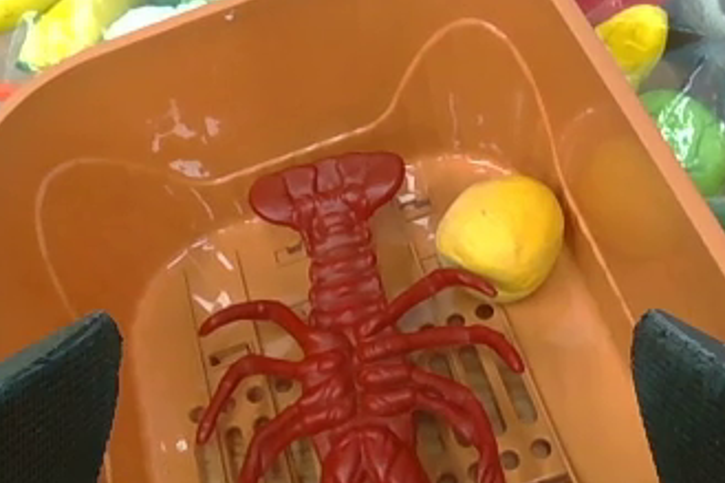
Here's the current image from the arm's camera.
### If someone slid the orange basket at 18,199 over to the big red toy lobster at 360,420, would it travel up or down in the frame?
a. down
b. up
a. down

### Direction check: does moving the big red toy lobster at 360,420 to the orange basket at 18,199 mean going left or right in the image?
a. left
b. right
a. left

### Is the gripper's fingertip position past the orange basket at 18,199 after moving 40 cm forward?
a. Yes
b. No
a. Yes

